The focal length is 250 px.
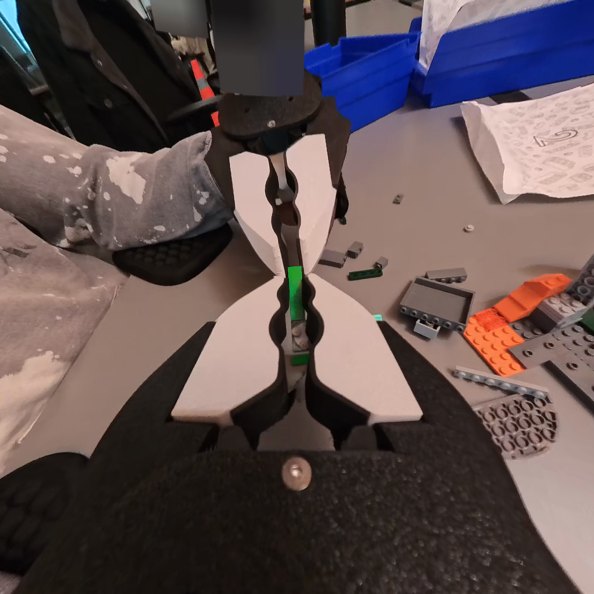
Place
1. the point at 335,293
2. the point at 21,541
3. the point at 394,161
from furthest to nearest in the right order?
the point at 394,161 > the point at 21,541 > the point at 335,293

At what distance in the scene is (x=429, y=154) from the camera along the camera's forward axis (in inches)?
14.77

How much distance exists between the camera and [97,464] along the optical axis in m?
0.05

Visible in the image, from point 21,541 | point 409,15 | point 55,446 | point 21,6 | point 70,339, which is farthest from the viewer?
point 409,15

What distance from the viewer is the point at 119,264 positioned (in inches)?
13.40

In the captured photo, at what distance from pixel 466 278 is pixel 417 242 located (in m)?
0.07

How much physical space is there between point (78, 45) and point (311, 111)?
944 millimetres

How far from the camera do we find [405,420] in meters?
0.06

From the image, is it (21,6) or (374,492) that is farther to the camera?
(21,6)

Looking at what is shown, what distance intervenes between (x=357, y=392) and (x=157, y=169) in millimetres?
334

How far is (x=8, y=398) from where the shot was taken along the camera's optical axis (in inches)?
8.46

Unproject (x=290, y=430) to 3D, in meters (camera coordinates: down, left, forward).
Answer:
(0.095, 0.004, 0.181)

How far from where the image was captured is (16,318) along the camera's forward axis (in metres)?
0.24

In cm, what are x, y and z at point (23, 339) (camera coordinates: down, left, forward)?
(3.9, 25.5, 23.6)

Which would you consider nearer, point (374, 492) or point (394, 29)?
point (374, 492)

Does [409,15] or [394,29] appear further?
[409,15]

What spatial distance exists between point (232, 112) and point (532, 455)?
280 mm

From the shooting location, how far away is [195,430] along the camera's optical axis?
0.06m

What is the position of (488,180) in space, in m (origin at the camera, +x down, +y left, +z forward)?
(-0.144, -0.236, 0.310)

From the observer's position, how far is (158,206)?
11.76 inches

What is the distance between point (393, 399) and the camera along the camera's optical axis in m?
0.07

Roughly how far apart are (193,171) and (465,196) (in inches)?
12.45
